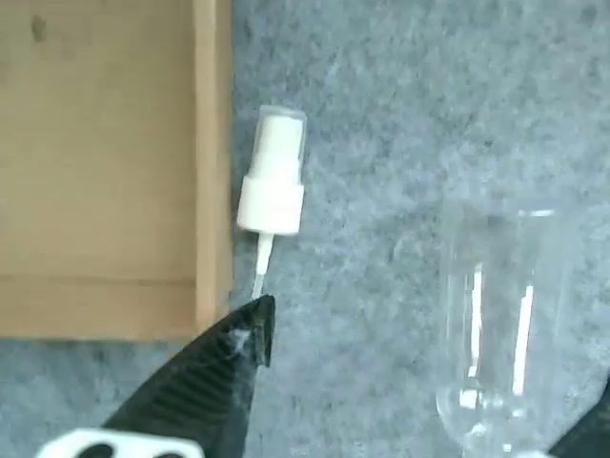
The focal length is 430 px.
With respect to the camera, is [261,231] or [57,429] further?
[57,429]

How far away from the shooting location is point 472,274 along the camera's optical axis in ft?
0.565

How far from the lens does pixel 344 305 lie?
6.89 inches

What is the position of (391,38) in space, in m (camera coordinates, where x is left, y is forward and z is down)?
(-0.027, 0.154, -0.068)

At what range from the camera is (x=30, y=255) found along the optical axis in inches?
6.67

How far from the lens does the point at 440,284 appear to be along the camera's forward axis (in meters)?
0.173

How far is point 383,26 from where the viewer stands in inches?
6.04

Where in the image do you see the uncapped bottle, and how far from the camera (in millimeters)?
[497, 305], 175 millimeters

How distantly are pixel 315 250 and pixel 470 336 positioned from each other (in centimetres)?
7.4

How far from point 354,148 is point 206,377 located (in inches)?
3.96

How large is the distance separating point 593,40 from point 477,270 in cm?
9.3

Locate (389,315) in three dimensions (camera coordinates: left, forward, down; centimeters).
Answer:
(-3.0, 17.6, 3.5)

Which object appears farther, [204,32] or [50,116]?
[50,116]

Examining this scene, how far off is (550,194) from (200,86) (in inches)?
5.23

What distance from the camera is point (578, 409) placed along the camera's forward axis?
0.185 m

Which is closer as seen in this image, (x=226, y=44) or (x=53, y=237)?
(x=226, y=44)

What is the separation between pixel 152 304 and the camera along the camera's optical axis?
0.154m

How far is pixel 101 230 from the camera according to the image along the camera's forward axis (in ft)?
0.550
